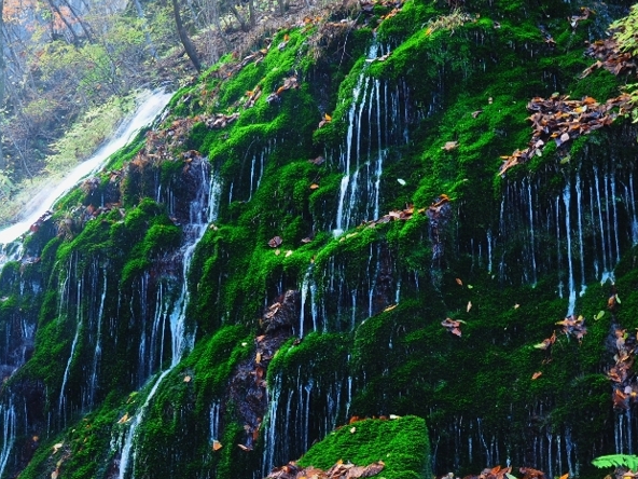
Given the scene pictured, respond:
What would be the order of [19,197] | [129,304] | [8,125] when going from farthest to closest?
[8,125]
[19,197]
[129,304]

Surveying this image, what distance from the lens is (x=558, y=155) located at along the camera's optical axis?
22.9 feet

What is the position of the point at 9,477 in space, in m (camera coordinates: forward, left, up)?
(8.82, 4.06, -3.11)

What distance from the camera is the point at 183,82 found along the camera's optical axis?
49.9 feet

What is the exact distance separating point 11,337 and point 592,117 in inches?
325

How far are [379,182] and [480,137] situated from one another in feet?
3.83

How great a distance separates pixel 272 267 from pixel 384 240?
1418 mm

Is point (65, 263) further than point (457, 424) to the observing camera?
Yes

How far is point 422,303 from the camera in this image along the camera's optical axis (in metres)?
6.90

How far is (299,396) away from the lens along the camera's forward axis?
22.4 feet

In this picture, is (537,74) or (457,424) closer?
(457,424)

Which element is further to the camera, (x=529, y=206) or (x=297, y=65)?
(x=297, y=65)

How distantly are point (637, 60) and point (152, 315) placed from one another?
20.5 ft

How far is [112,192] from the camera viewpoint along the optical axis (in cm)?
1082

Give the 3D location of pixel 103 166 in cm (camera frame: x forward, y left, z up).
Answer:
(1190, 366, 123)

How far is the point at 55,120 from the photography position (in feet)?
70.1

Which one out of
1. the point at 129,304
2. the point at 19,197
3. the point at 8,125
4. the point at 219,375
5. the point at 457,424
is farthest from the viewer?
the point at 8,125

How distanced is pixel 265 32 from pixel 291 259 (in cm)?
653

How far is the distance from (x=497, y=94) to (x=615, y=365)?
11.5 feet

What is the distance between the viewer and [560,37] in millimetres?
8474

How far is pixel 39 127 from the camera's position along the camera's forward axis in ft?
70.2

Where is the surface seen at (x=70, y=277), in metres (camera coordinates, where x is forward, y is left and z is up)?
(9.90, 3.57, -0.55)

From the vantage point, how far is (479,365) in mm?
6439
